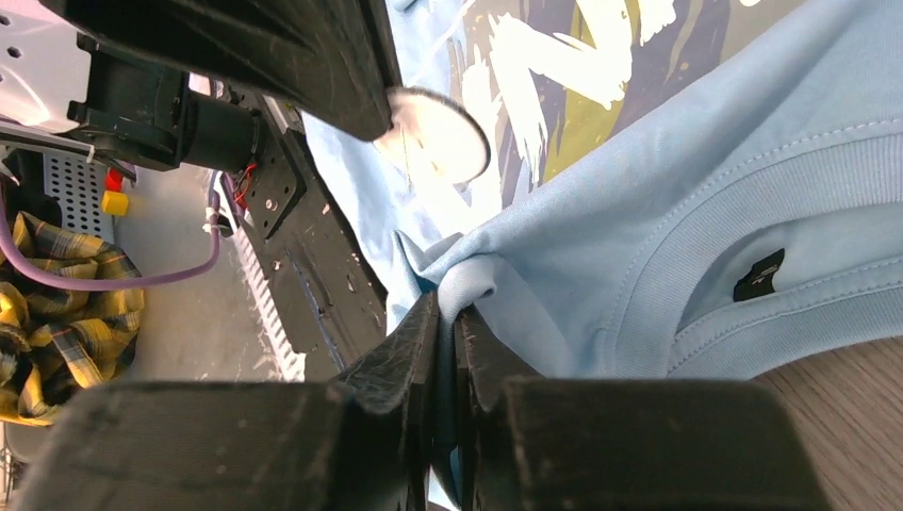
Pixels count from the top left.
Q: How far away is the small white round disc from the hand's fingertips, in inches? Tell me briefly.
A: The distance separating the small white round disc from the fingertips is 2.1 in.
